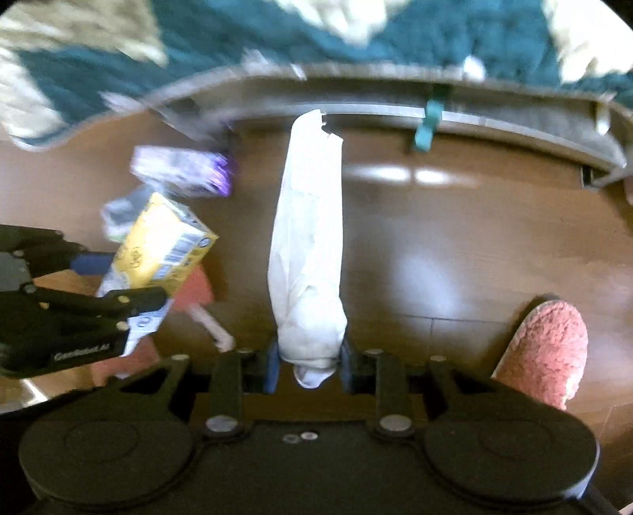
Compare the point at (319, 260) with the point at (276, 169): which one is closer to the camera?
the point at (319, 260)

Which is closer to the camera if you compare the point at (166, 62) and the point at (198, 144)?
the point at (166, 62)

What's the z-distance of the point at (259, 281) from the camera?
39.8 cm

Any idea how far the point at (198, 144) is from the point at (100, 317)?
36.6 cm

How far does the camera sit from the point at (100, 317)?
13.2 cm

